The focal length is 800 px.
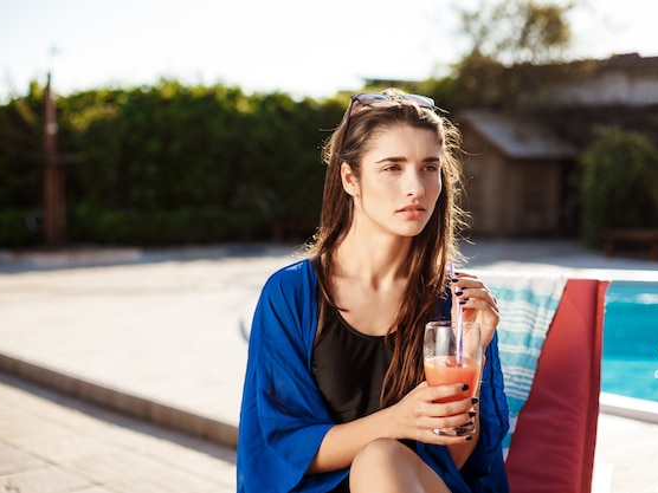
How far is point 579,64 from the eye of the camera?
19.0 meters

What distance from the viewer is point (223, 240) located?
57.8 ft

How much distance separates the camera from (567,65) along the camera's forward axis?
19084mm

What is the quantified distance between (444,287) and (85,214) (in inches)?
581

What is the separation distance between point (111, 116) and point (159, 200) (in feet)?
6.70

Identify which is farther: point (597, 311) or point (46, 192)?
point (46, 192)

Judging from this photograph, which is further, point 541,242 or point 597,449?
point 541,242

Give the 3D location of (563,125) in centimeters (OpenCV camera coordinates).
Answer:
(553, -284, 1880)

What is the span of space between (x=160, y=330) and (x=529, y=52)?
1578 centimetres

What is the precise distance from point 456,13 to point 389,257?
19.9 m

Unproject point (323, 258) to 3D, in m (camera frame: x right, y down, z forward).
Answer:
(-0.01, 0.03, 2.15)

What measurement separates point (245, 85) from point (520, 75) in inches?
267

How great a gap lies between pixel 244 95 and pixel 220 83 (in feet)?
2.12

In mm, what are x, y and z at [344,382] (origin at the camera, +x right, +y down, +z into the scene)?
(40, 339, 1993)

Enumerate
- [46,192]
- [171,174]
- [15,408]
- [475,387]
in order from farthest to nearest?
1. [171,174]
2. [46,192]
3. [15,408]
4. [475,387]

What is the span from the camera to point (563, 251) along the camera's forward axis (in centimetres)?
1525

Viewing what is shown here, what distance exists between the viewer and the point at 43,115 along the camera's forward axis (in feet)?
51.3

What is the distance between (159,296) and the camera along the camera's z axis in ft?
29.6

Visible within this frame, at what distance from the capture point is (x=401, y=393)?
198 centimetres

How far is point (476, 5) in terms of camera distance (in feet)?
67.5

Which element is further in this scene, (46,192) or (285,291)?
(46,192)

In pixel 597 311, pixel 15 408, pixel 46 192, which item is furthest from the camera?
pixel 46 192

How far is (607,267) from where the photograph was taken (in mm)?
11794
